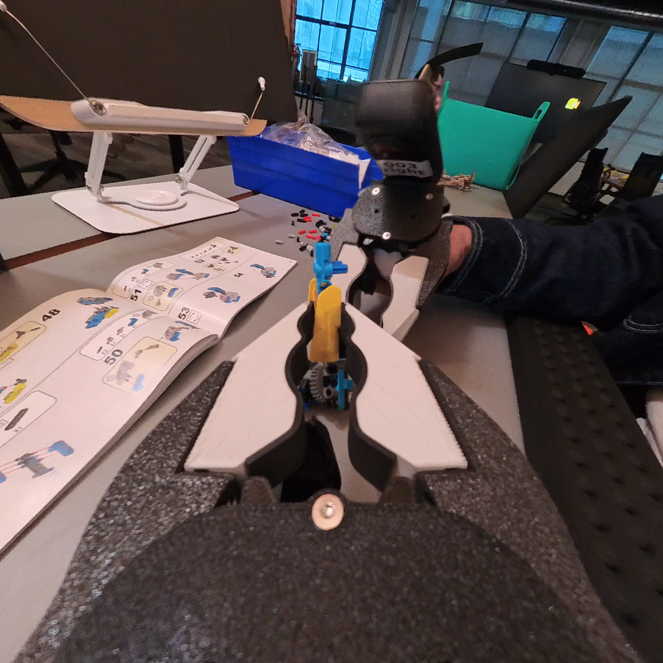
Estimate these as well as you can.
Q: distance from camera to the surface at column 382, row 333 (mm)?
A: Close to 109mm.
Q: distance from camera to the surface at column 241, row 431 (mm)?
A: Close to 71mm.
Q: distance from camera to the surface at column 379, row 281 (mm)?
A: Close to 263mm.
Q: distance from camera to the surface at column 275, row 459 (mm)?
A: Close to 67mm.
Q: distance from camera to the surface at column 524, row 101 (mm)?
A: Close to 4552mm.
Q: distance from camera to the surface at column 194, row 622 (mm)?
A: Close to 39mm.
